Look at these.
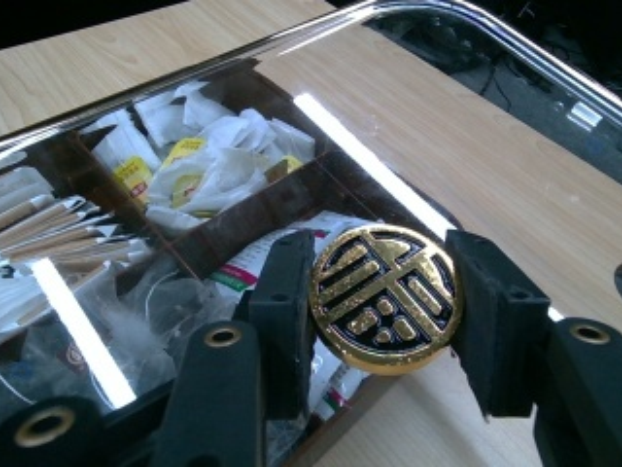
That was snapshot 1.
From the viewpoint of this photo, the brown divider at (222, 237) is 26 cm away.
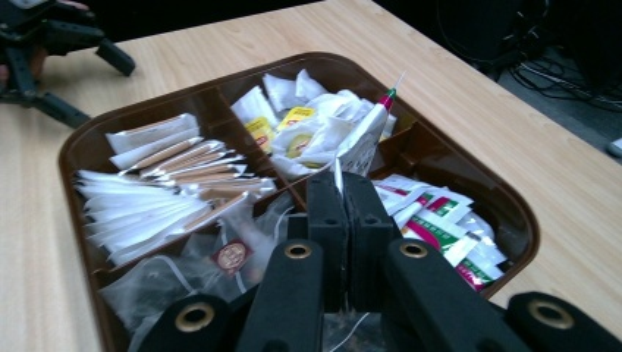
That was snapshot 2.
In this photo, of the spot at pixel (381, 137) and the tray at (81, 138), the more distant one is the spot at pixel (381, 137).
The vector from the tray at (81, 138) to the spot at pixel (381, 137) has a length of 24 cm.
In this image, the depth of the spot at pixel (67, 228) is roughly 25 cm.
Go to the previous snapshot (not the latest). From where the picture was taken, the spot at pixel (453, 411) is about 23 cm away.
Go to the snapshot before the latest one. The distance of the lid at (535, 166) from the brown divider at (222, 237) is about 27 cm.
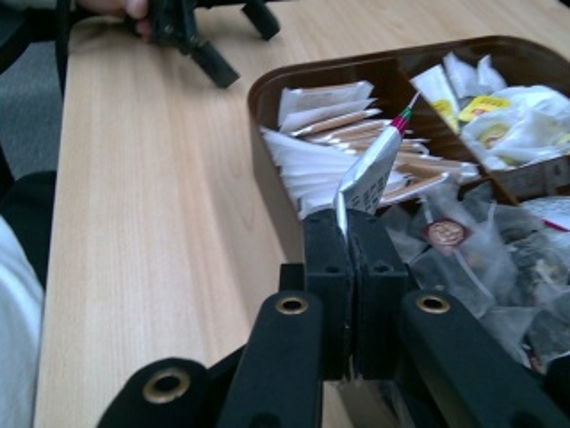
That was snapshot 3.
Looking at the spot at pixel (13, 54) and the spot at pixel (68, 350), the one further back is the spot at pixel (13, 54).
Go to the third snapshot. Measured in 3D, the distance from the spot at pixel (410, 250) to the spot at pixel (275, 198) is 9 cm.
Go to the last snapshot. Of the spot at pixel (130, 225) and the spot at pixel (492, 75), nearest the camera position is the spot at pixel (130, 225).
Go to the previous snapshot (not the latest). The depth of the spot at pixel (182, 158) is 25 cm.
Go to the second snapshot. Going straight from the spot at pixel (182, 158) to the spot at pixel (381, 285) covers 22 cm.
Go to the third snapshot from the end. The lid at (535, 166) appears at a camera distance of 35 cm.
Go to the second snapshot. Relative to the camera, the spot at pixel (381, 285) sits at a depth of 8 cm.
